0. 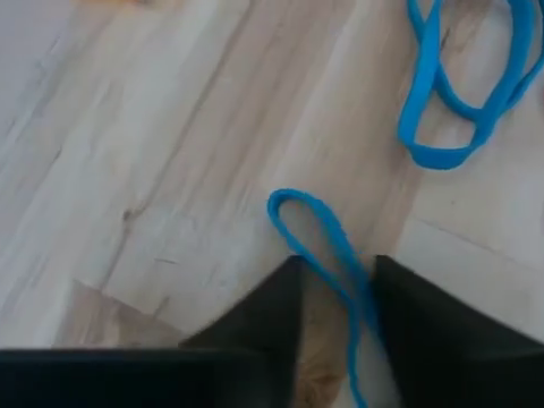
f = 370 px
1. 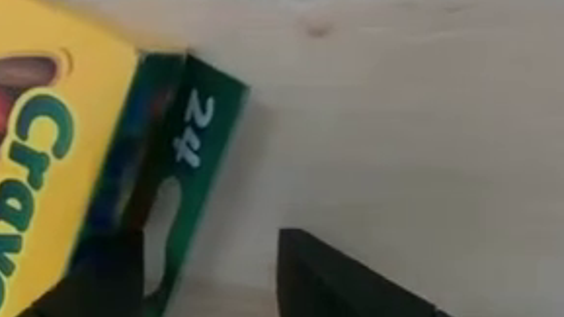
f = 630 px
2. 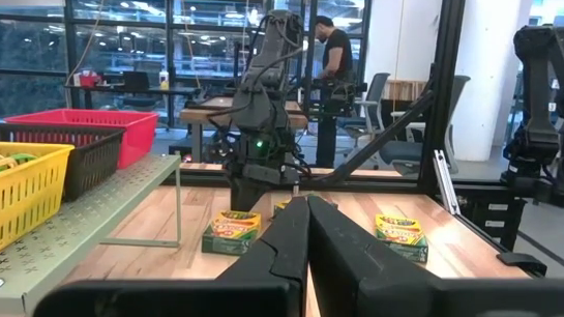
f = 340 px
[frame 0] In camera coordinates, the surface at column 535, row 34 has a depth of 0.094 m.
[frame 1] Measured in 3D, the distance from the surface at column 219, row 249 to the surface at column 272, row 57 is 0.035 m.
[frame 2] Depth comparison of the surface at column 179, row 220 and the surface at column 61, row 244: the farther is the surface at column 179, row 220.
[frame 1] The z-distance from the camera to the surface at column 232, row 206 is 0.111 m.
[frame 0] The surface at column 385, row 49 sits 0.096 m from the camera.
